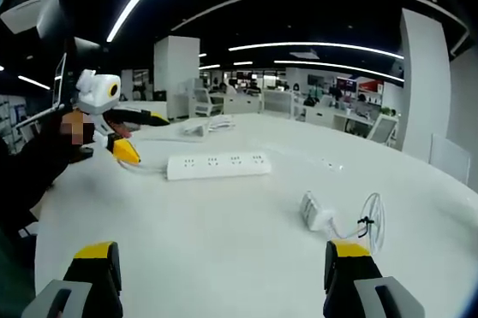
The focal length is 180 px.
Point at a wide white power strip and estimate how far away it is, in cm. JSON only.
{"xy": [237, 163], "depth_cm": 34.8}
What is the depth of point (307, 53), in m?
3.90
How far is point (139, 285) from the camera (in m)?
0.14
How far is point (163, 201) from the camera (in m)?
0.28
